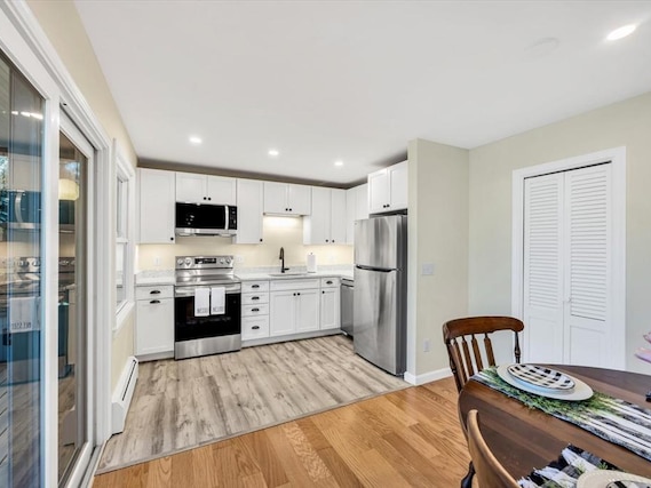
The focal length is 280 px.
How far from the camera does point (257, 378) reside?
2842 mm

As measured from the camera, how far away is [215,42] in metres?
1.50

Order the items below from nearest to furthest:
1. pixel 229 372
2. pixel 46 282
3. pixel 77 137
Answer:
pixel 46 282, pixel 77 137, pixel 229 372

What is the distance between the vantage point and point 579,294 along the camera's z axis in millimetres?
2436

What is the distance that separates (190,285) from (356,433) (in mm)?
2372

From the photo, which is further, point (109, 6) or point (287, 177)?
point (287, 177)

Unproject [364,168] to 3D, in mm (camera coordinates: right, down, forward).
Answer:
(521, -1040, 3944)

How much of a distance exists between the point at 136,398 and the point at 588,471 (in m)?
2.94

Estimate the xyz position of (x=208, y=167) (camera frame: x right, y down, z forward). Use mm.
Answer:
(-1631, -1062, 3869)

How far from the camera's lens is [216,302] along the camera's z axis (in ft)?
11.1

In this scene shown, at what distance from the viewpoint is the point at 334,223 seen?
4.63m

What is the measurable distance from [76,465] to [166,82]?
7.73 feet

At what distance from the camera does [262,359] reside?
3.34 m

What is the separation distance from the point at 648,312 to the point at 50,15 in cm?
365

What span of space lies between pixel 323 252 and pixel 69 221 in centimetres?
375

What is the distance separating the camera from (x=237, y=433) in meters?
2.00

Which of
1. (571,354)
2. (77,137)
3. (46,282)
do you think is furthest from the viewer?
(571,354)

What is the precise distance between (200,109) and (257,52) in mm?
883

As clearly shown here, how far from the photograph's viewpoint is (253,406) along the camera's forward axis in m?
2.36

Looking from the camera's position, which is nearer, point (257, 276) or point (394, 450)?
point (394, 450)

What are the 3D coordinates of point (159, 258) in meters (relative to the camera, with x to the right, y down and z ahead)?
(-2.21, 0.20, 3.66)

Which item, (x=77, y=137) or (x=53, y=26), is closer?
(x=53, y=26)

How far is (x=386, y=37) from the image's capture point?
149 cm
